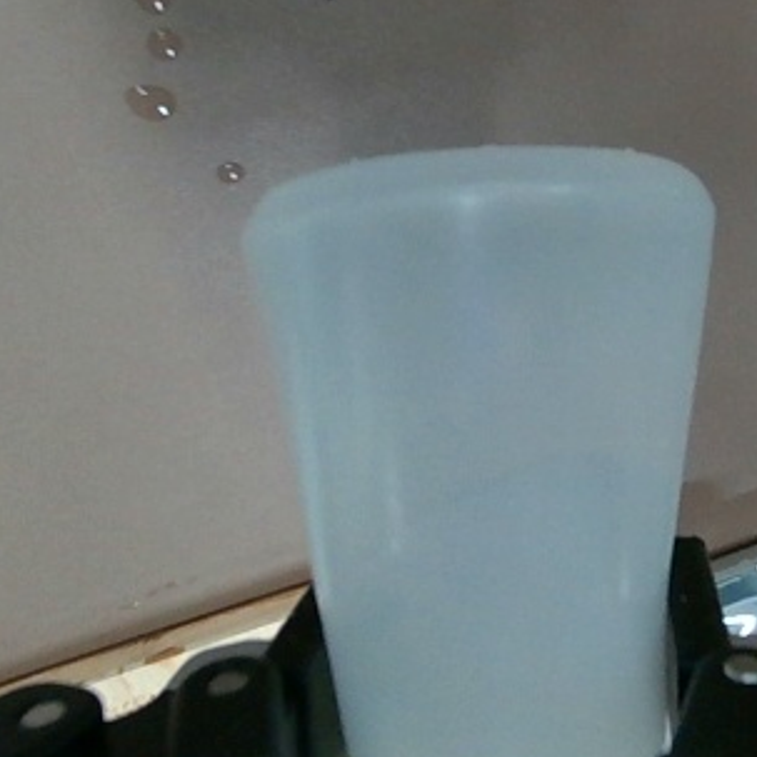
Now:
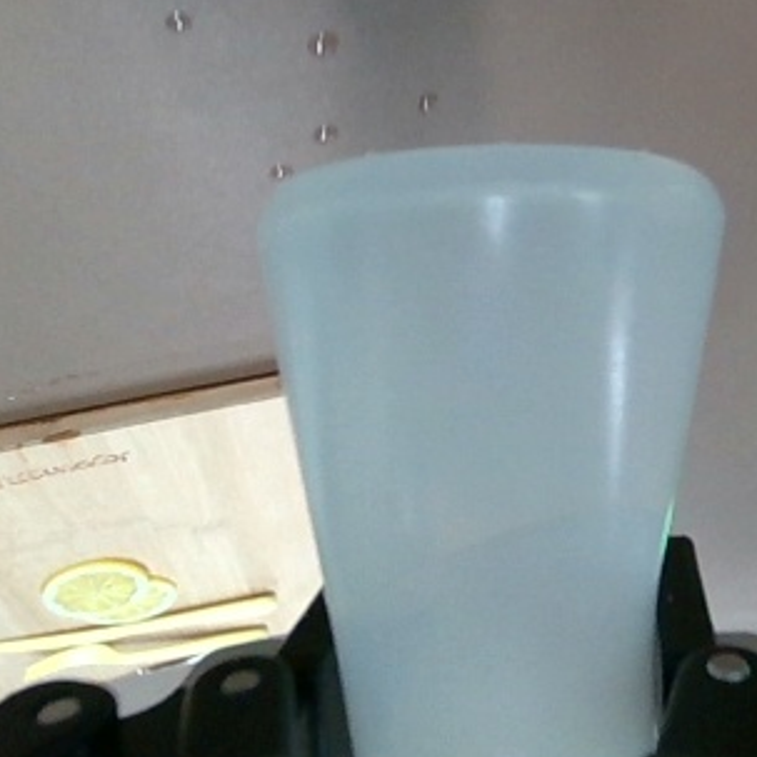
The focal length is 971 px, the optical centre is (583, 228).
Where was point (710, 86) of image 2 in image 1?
out of view
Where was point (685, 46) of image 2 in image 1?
out of view
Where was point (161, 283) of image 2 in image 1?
[251, 468]
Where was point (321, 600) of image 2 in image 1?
on the gripper
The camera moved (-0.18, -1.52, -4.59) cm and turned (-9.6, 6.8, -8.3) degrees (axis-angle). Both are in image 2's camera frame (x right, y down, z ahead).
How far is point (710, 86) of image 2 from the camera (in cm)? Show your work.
In image 1: out of view, so can't triangulate
Depth ≈ 44.6 cm
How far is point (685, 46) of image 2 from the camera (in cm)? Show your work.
In image 1: out of view, so can't triangulate
Depth ≈ 42.3 cm
